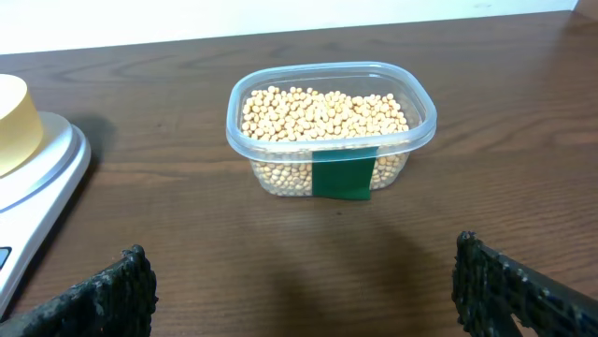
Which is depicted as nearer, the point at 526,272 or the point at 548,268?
the point at 526,272

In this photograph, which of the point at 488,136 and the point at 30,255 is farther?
the point at 488,136

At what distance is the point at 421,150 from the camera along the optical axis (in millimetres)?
303

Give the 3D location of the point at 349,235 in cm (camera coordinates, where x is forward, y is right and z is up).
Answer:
(23.7, 4.2, -5.3)

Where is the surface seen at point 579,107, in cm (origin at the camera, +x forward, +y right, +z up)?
(33.8, 31.9, 6.7)

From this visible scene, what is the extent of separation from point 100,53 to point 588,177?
673 mm

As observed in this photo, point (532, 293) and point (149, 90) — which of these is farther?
point (149, 90)

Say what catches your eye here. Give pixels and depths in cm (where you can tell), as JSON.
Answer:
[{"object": "clear plastic tub", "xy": [425, 122]}, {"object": "beans", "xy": [322, 112], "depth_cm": 26.7}, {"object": "green label", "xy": [343, 178], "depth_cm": 23.6}]

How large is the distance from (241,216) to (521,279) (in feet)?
0.694

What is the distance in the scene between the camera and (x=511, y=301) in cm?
7.1

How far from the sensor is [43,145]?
273 mm

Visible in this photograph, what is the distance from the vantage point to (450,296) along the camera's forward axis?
0.199m

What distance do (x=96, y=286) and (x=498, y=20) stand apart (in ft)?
2.243

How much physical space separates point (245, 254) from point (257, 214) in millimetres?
37

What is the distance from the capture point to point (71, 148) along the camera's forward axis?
280mm

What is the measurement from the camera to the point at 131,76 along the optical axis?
0.445 metres

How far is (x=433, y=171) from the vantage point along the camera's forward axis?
0.920ft

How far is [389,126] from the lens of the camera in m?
0.255
